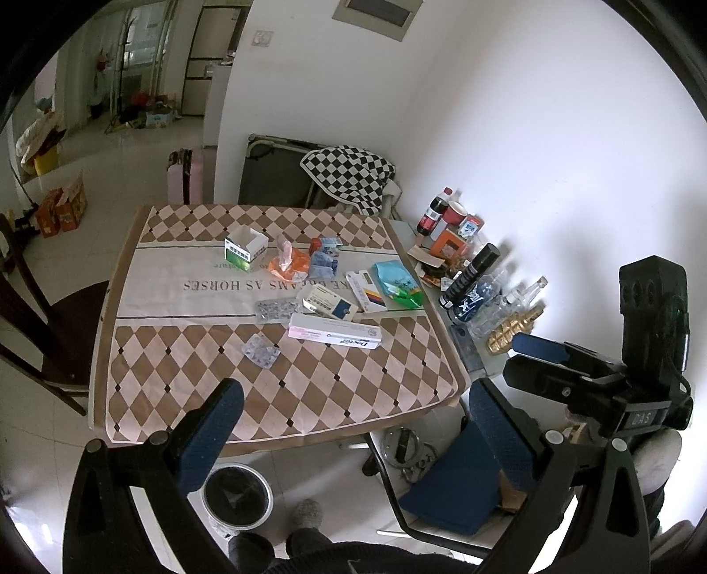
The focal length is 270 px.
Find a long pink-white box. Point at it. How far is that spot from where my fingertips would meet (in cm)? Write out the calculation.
Where the fingertips would meet: at (356, 369), depth ≈ 13.1 cm
Long pink-white box: at (334, 332), depth ≈ 59.7 cm
Forward = object depth - fingertip depth = 59.7 - 13.1 = 46.6 cm
Right of the fingertips ≈ -4.9 cm
Down from the fingertips ≈ 4.0 cm
Total distance = √(forward² + right² + down²) = √(46.6² + (-4.9)² + 4.0²) = 47.0 cm
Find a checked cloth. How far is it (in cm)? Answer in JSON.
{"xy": [344, 172], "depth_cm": 127.7}
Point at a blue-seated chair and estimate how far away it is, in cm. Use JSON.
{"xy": [454, 480], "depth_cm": 64.6}
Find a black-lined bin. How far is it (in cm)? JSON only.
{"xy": [238, 496], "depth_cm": 74.8}
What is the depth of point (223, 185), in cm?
127.5
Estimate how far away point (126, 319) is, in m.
0.449
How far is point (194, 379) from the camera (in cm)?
45.3
